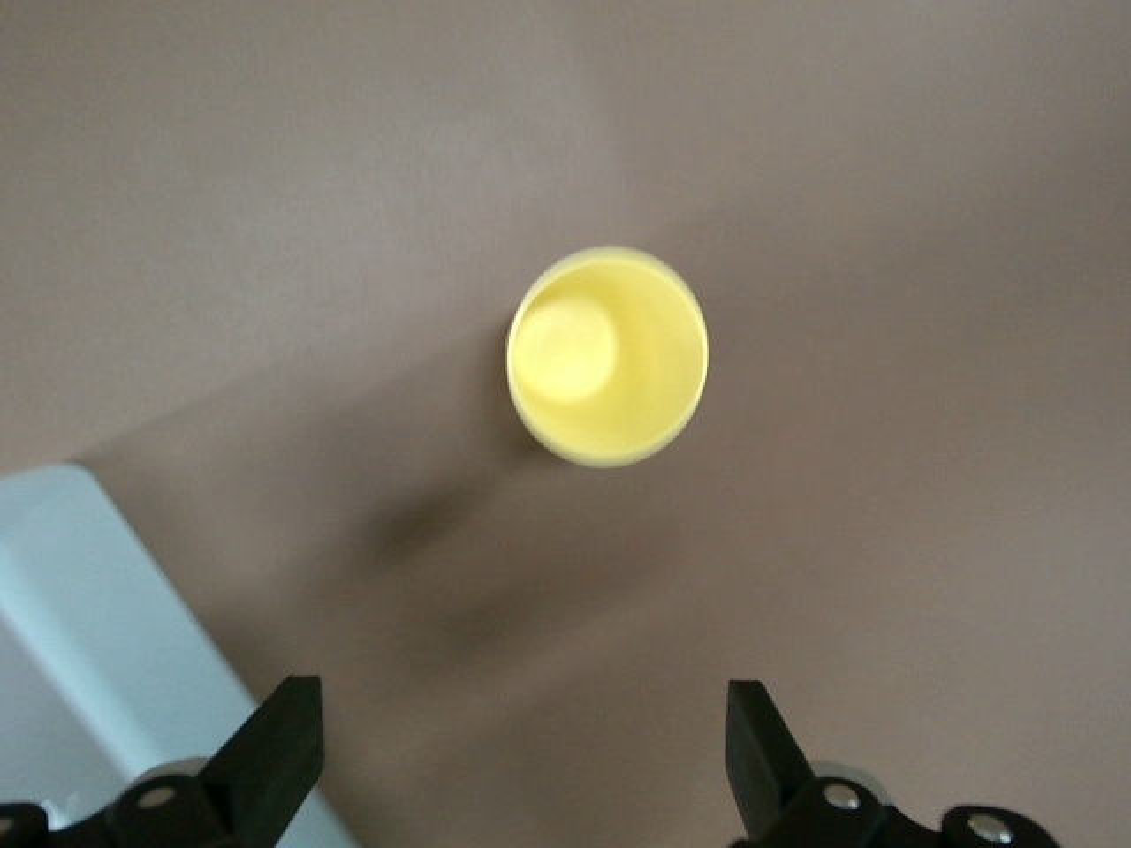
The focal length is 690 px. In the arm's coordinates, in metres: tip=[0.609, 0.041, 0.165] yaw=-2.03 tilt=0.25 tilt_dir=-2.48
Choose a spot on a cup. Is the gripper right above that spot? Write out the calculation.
Cup: at (607, 343)
Going straight down, the gripper lands at: (471, 498)
Gap right in the picture ~ 0.065 m
Gap up in the picture ~ 0.071 m
Picture right, in the arm's axes = (cos(yaw), sin(yaw)) = (cos(-2.03), sin(-2.03)) = (-0.443, -0.896)
Picture up, in the arm's axes = (-sin(yaw), cos(yaw)) = (0.896, -0.443)
Move = gap right * picture right + gap up * picture up = 0.065 * (-0.443, -0.896) + 0.071 * (0.896, -0.443) = (0.035, -0.090) m
Target = tip + move = (0.609, 0.041) + (0.035, -0.090) = (0.644, -0.049) m
Length of the move = sqrt(0.035**2 + (-0.090)**2) = 0.097 m
Lined up (within 0.02 m)? 0.097 >= 0.02, so no
